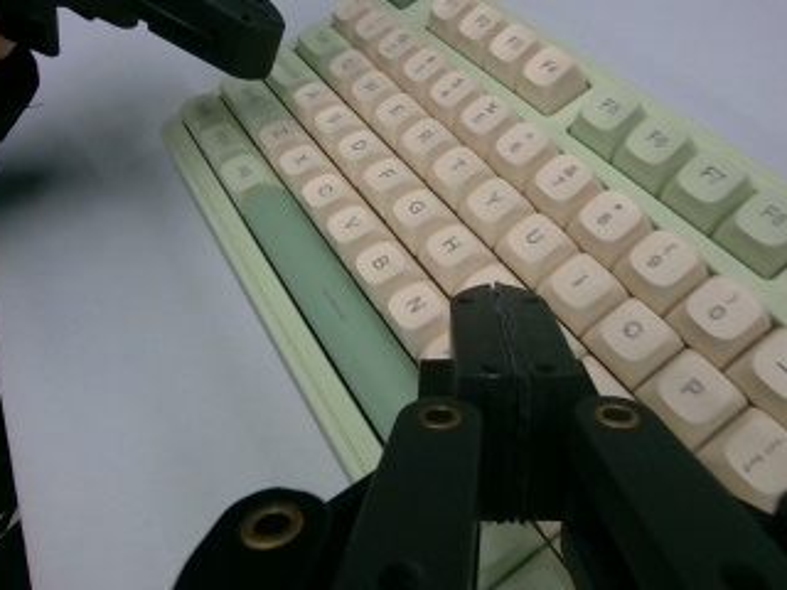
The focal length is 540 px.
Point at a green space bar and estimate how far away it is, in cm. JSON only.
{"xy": [372, 362], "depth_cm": 14.3}
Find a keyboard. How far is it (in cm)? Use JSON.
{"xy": [438, 161], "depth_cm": 17.3}
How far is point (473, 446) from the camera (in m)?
0.063
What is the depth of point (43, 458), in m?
0.176
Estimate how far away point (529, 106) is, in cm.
18.3
